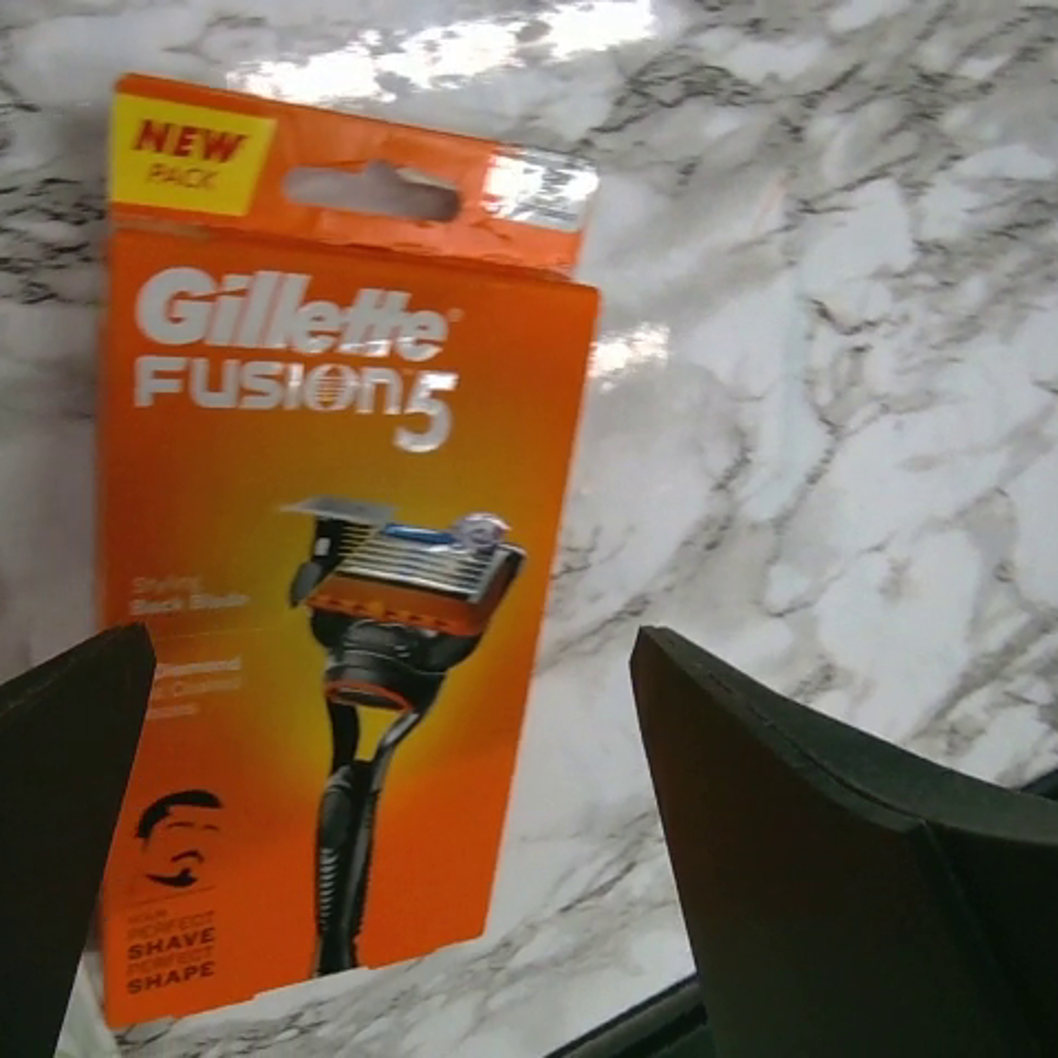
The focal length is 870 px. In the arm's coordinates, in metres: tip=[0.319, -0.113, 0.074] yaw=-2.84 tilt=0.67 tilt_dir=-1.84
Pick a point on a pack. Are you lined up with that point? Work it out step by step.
Pack: pixel (344, 552)
Going straight down, the gripper lands at: (327, 576)
Offset right in the image ≈ 0.004 m
Offset up in the image ≈ 0.004 m
Image right, in the arm's axes = (cos(yaw), sin(yaw)) = (cos(-2.84), sin(-2.84)) = (-0.955, -0.297)
Image up, in the arm's axes = (-sin(yaw), cos(yaw)) = (0.297, -0.955)
Move = offset right × image right + offset up × image up = 0.004 × (-0.955, -0.297) + 0.004 × (0.297, -0.955) = (-0.003, -0.005) m
Goal = tip + move = (0.319, -0.113) + (-0.003, -0.005) = (0.316, -0.118) m
Length of the move = √((-0.003)² + (-0.005)²) = 0.006 m
Lined up (within 0.02 m)? 0.006 < 0.02, so yes
